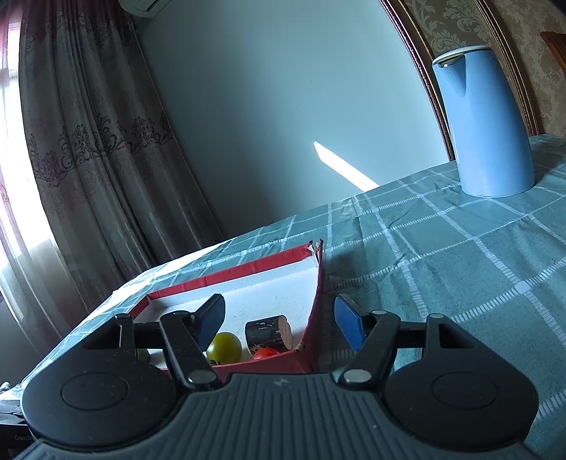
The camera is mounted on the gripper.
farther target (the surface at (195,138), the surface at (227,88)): the surface at (195,138)
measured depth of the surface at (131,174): 100.9 cm
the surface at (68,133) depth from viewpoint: 77.7 cm
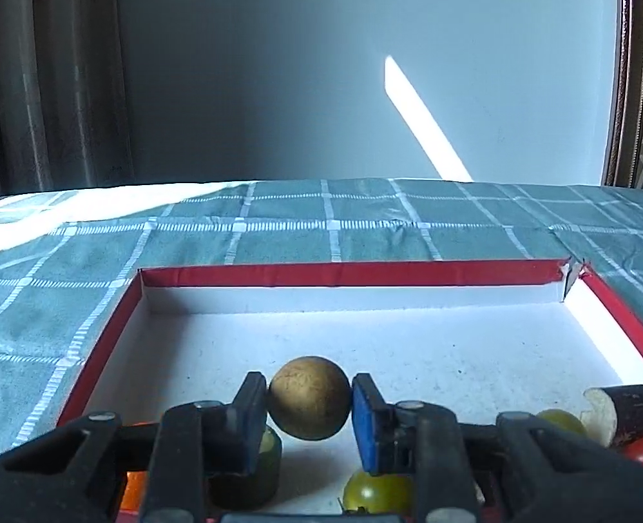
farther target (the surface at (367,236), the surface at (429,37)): the surface at (429,37)
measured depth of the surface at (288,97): 108.3 cm
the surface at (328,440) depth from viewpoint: 21.7 cm
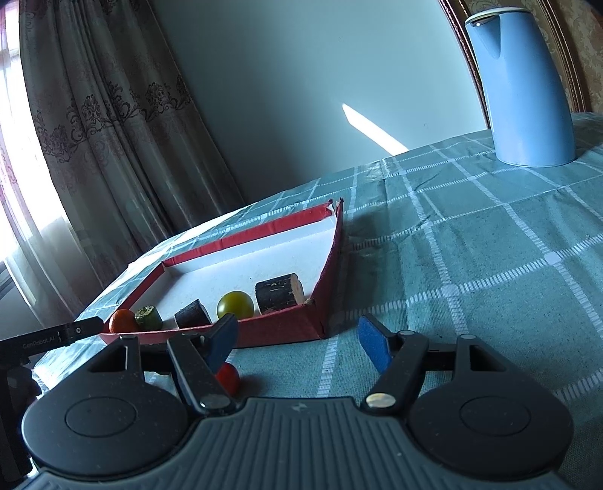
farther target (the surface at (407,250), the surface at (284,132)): the surface at (284,132)
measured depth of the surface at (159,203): 107.5 cm
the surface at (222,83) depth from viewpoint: 111.9 cm
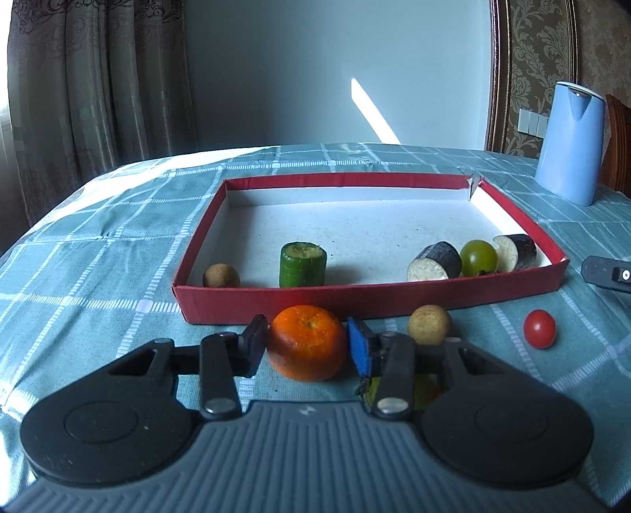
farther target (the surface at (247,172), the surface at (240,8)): the surface at (240,8)
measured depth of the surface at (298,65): 94.7 cm
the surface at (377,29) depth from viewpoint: 81.1 cm
